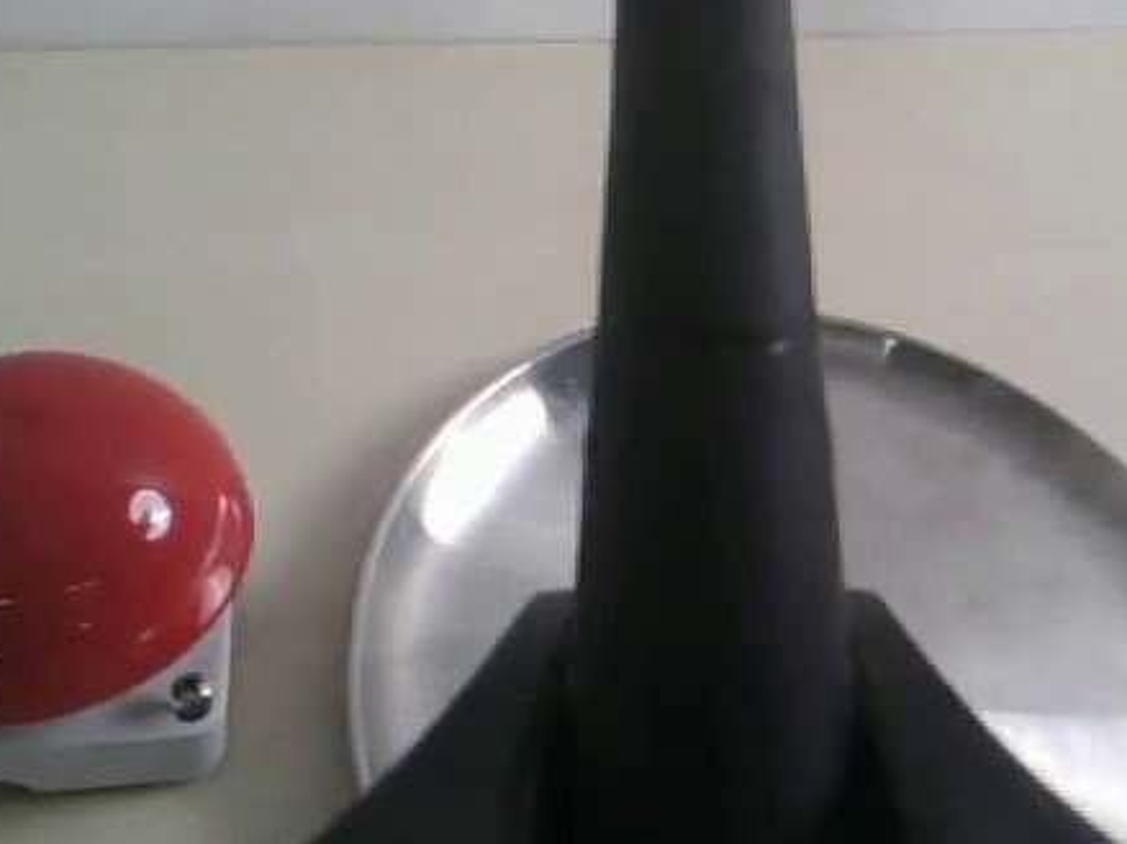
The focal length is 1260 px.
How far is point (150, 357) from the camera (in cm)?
38.8
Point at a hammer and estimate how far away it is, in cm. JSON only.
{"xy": [702, 296], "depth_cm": 9.5}
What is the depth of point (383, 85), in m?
0.51
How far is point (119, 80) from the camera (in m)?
0.48
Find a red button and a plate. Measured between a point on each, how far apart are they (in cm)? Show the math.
Red button: pixel (42, 527), depth ~ 26.4 cm
Plate: pixel (1035, 581), depth ~ 40.0 cm
Offset in the image plane ~ 24.6 cm
Depth offset = 40.0 - 26.4 = 13.6 cm
Total distance = sqrt(offset in the image plane**2 + depth offset**2) = sqrt(24.6**2 + 13.6**2) = 28.1 cm
